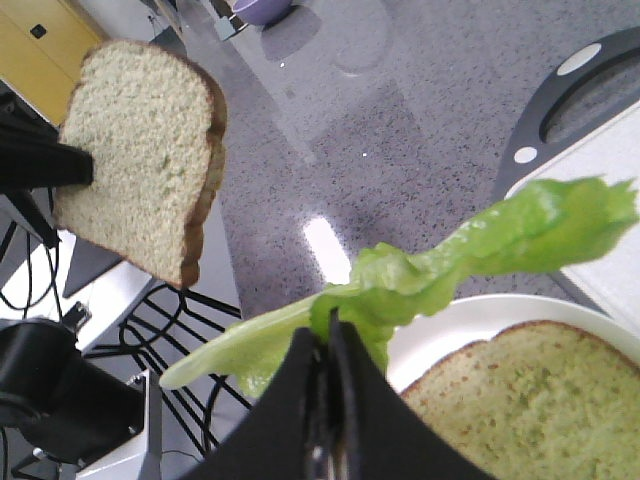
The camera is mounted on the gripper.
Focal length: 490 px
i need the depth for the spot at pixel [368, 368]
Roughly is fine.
Roughly 9cm.
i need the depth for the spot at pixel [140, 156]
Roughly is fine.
Roughly 30cm.
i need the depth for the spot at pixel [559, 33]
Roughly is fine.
Roughly 43cm.
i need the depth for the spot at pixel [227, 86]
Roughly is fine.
Roughly 80cm.
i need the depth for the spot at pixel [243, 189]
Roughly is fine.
Roughly 55cm.
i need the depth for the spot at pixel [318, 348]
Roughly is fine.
Roughly 10cm.
